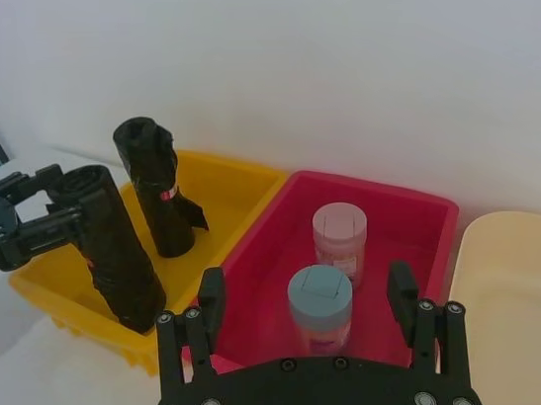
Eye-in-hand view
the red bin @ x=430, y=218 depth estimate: 0.390 m
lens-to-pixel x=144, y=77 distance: 0.494 m
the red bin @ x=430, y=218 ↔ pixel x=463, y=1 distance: 0.202 m
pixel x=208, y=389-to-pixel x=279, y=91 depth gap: 0.306 m
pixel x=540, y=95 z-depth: 0.294 m
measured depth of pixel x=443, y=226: 0.353 m
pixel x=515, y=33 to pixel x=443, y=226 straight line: 0.170 m
